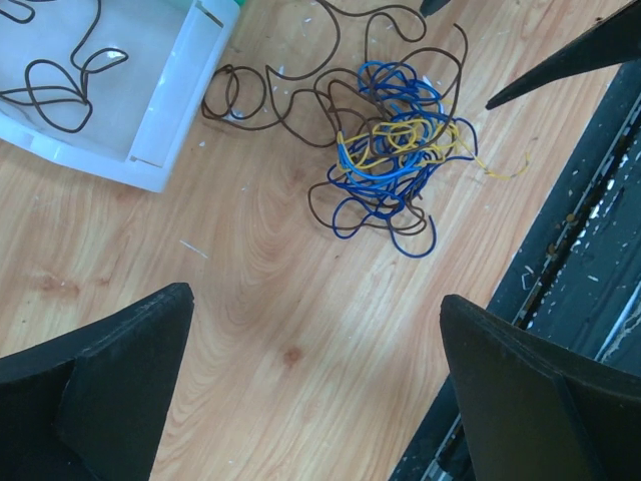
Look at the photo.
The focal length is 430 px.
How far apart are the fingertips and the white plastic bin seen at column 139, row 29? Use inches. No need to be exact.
9
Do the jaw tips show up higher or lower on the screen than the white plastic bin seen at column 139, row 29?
lower
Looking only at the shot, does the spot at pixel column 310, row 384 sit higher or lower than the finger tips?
lower
